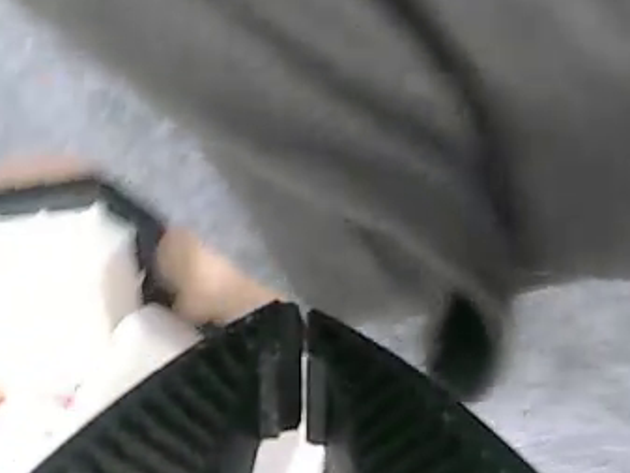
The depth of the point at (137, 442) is ten centimetres.
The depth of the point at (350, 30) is twelve centimetres.
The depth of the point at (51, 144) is seventeen centimetres.
